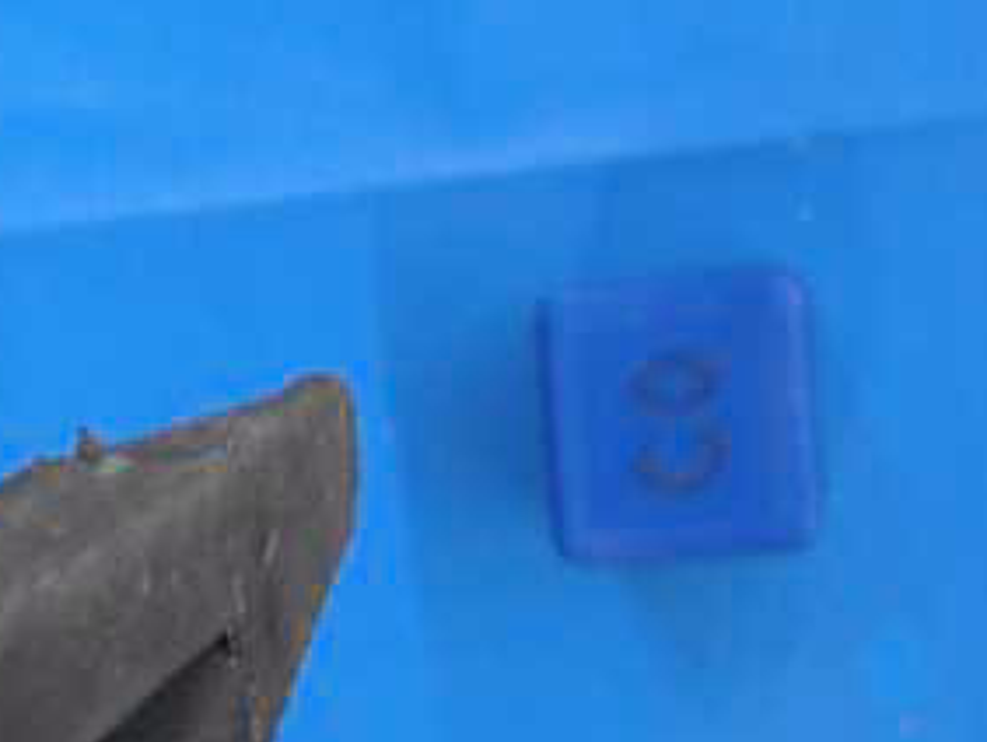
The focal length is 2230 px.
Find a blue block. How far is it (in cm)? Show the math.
Location: (680, 418)
Edge pixels: (670, 272), (689, 559)
Apparent size = sqrt((689 - 670)**2 + (559 - 272)**2) = 288 px
Actual size ~ 4.2 cm
Depth = focal length * actual size / apparent size = 2230 * 4.2 / 288 = 32.5 cm
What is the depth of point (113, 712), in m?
0.121
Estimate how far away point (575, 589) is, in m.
0.369
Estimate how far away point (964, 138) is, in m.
0.364
